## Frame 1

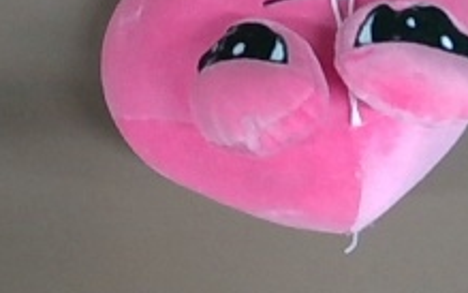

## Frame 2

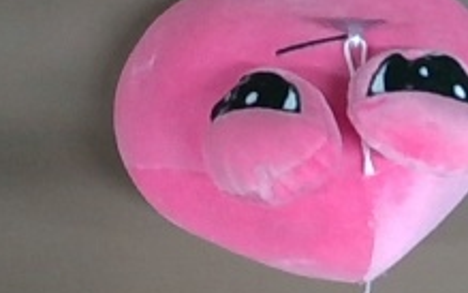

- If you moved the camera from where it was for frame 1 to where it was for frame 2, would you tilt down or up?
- Up
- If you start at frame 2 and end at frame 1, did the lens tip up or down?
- Down
